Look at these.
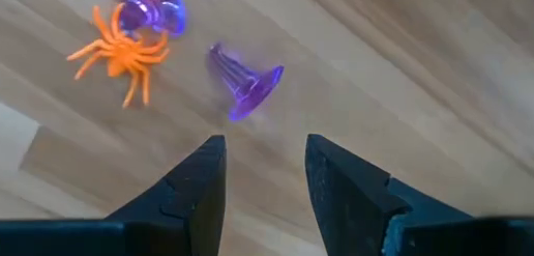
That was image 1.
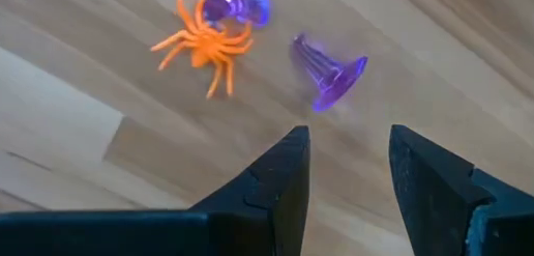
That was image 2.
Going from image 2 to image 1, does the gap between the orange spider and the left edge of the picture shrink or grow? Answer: Shrink
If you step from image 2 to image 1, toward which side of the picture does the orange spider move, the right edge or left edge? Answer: Left edge
